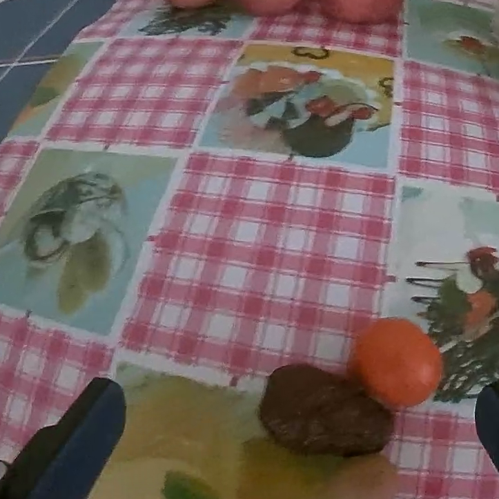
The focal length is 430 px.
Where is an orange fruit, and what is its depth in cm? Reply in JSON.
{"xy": [394, 358], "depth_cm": 15.8}
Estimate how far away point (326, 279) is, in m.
0.208
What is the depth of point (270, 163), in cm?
24.0
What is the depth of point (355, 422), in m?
0.155
